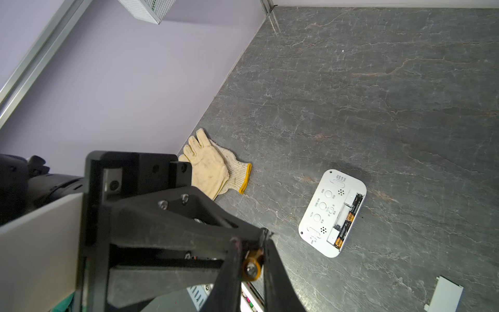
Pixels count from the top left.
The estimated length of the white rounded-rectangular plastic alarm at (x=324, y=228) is 13.4 centimeters.
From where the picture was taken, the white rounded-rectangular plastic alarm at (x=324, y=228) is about 30.9 centimeters away.
